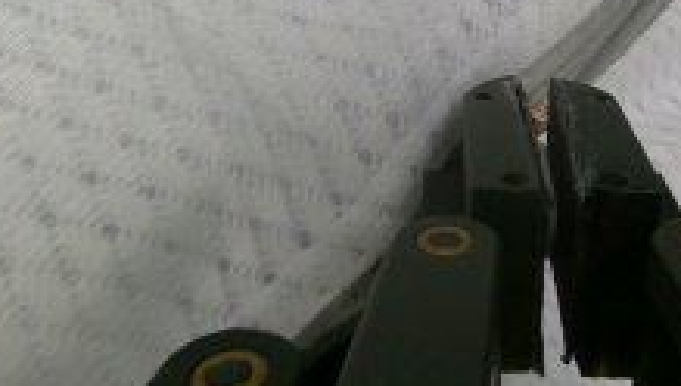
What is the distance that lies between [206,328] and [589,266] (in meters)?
0.05

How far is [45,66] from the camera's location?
0.10 metres

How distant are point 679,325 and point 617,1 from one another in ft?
0.32

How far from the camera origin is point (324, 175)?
0.337ft

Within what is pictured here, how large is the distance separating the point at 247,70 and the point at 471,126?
3.9cm

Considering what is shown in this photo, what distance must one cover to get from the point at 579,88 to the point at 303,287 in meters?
0.05

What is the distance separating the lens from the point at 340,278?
0.10 meters

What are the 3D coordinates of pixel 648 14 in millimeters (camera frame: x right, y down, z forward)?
(70, -41, 142)

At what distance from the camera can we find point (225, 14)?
0.11m

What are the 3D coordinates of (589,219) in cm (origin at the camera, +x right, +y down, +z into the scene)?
(2.8, 0.3, 7.4)

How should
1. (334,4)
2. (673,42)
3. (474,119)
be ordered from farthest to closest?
(673,42), (334,4), (474,119)

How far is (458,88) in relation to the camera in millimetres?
110

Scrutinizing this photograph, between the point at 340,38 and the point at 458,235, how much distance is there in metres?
0.06

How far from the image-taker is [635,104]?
0.14 m

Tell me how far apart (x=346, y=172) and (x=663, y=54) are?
0.09 metres

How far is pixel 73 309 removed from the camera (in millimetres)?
99

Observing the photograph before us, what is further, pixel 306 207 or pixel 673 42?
pixel 673 42

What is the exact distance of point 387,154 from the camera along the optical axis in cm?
10.2

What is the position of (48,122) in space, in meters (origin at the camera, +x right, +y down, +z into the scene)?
(-0.039, -0.010, 0.099)

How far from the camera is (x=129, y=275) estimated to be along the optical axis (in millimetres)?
101

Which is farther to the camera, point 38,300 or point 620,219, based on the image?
point 38,300

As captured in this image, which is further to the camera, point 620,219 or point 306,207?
point 306,207

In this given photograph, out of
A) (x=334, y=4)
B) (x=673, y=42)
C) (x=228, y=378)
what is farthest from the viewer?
(x=673, y=42)
